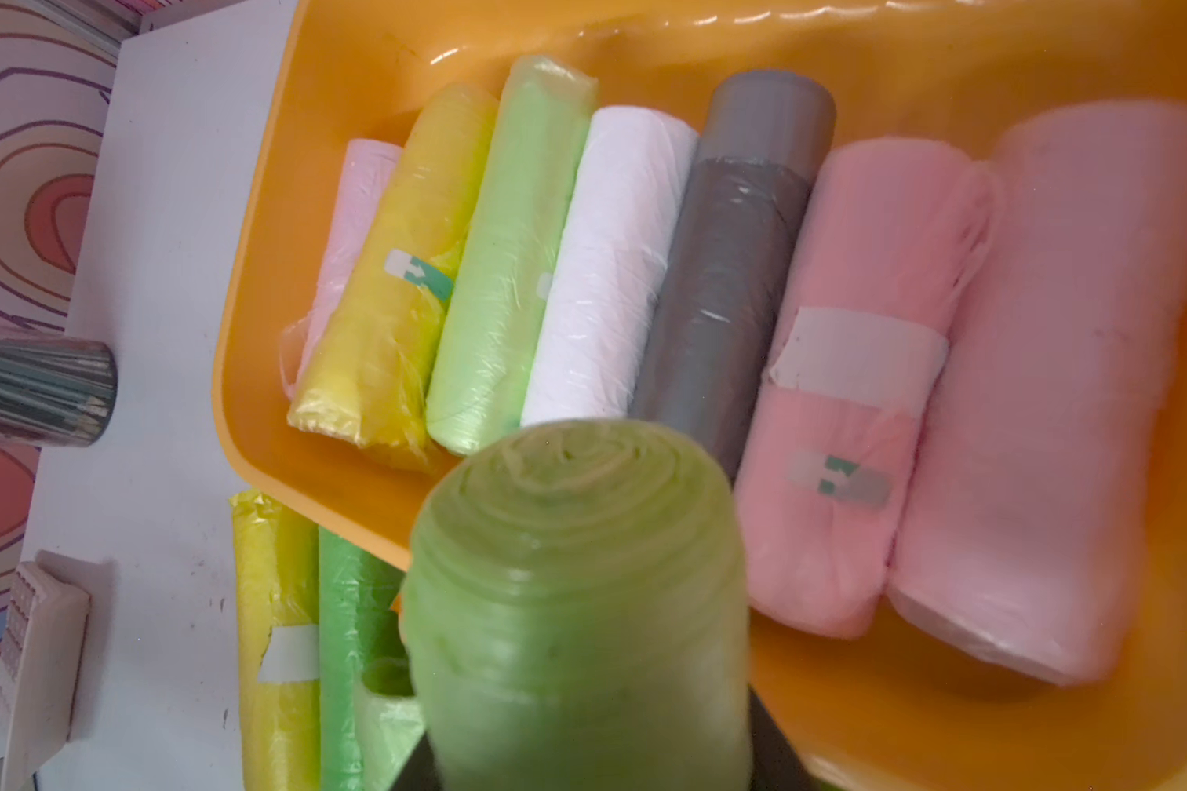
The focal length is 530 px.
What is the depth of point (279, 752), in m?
0.26
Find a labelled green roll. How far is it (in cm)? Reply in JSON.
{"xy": [362, 655], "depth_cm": 24.3}
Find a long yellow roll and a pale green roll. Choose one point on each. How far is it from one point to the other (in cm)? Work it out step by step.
Long yellow roll: at (362, 393), depth ≈ 21.5 cm
Pale green roll: at (492, 328), depth ≈ 21.8 cm
Offset in the image plane ≈ 5.8 cm
Depth offset = 21.8 − 21.5 = 0.3 cm
Straight-line distance = √(offset in the image plane² + depth offset²) = √(5.8² + 0.3²) = 5.8 cm
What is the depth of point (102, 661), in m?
0.40
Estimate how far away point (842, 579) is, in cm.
14.8
